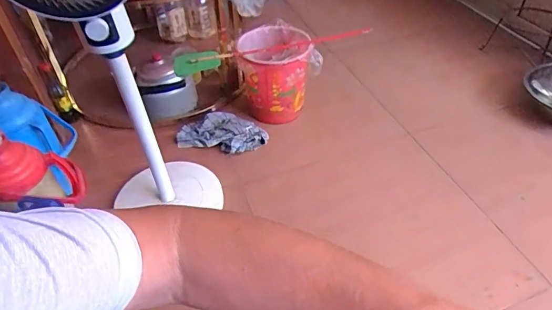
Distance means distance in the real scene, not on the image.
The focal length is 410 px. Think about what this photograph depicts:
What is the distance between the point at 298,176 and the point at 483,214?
53.4 centimetres

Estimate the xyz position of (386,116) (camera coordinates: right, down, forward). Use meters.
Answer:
(0.377, -0.130, 1.379)

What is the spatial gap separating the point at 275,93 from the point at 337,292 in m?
1.059

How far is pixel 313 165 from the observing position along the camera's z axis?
1295 millimetres

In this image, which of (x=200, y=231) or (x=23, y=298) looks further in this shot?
(x=200, y=231)

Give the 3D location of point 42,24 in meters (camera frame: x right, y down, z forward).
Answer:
(-0.665, -0.372, 1.154)

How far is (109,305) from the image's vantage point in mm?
259

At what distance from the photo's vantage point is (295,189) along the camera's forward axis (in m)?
1.276

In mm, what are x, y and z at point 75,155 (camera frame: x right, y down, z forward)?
(-642, 1, 1300)

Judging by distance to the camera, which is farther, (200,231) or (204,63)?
(204,63)

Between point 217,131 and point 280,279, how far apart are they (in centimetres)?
106.3

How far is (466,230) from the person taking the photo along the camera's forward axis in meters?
1.092

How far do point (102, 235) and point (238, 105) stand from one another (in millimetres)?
1263

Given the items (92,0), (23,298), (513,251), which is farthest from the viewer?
(513,251)

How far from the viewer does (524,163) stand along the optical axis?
1260 mm

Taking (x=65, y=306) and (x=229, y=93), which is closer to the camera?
(x=65, y=306)

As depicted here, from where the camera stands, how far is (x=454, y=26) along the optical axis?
182.0 cm

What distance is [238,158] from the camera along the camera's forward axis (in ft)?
4.209

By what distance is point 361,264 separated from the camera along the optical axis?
301 mm

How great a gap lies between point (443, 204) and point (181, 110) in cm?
91.4

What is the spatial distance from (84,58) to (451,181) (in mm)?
1191

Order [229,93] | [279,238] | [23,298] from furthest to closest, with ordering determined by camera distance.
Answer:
[229,93], [279,238], [23,298]

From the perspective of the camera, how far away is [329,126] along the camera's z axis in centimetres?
136.7
